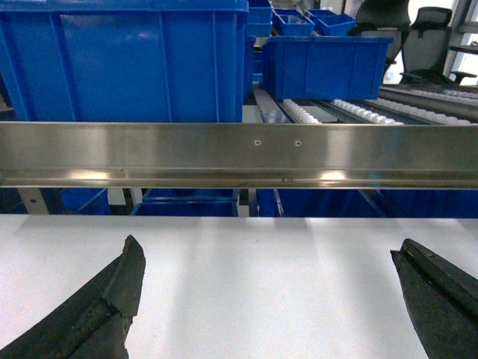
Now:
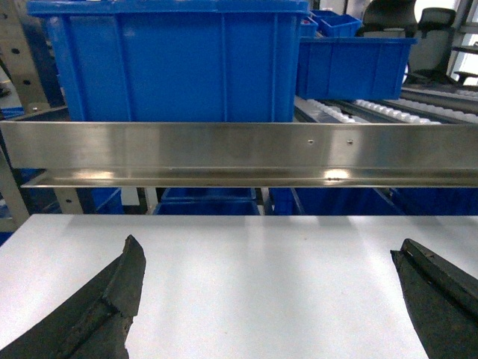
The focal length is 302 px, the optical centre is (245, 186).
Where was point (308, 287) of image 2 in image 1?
[251, 290]
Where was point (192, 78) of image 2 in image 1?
[134, 78]
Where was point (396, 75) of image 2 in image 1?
[374, 75]
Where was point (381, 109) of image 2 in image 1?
[353, 109]
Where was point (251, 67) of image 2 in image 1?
[192, 67]
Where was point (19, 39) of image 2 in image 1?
out of view
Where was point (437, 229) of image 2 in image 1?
[396, 232]
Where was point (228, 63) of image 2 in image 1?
[169, 62]
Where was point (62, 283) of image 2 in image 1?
[4, 284]
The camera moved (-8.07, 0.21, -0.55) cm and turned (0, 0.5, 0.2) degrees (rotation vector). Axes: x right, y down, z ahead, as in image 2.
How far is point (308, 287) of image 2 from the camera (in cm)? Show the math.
Same point in image 1: (251, 290)
Lens distortion: small
Corrected for the turn = (251, 290) rotated by (0, -0.5, -0.2) degrees = (249, 290)
Parallax in x = 249 − 308 = -59 px
Pixels from centre = 249 − 245 = 4 px
Depth = (focal length × move right − pixels from centre × move ahead) / parallax = (302 × (-8.07) − 4 × (-0.55)) / (-59) = (-2437.14 − (-2.2)) / (-59) = -2434.94 / (-59) = 41.3 cm
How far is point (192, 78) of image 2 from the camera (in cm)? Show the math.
Same point in image 1: (134, 78)
Lens distortion: small
Corrected for the turn = (134, 78) rotated by (0, -0.5, -0.2) degrees = (131, 78)
Parallax in x = 131 − 192 = -61 px
Pixels from centre = 131 − 245 = -114 px
Depth = (focal length × move right − pixels from centre × move ahead) / parallax = (302 × (-8.07) − (-114) × (-0.55)) / (-61) = (-2437.14 − 62.7) / (-61) = -2499.84 / (-61) = 41.0 cm
